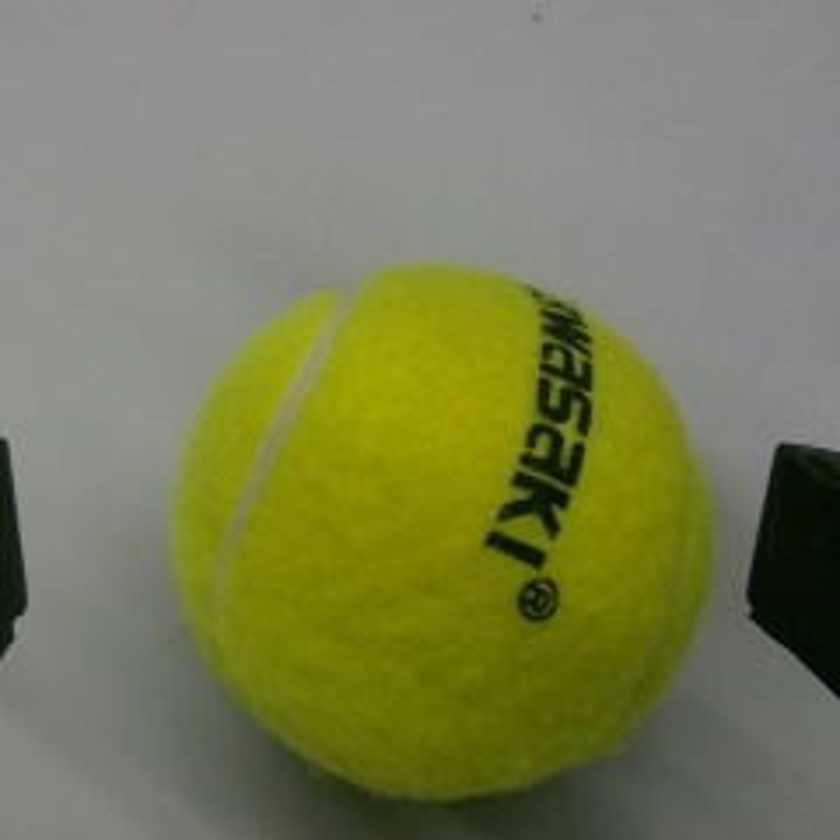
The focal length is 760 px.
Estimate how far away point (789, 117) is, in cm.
17.7
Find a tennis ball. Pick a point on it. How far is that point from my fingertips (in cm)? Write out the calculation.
Where the fingertips would meet: at (380, 477), depth ~ 11.2 cm
Tennis ball: at (446, 526), depth ~ 7.3 cm
Forward = object depth - fingertip depth = 7.3 - 11.2 = -3.9 cm
Right of the fingertips ~ 0.3 cm
Down from the fingertips ~ 0.2 cm
Distance = sqrt(forward**2 + right**2 + down**2) = sqrt((-3.9)**2 + 0.3**2 + 0.2**2) = 3.9 cm
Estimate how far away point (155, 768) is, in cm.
12.0
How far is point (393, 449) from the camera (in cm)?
7.5
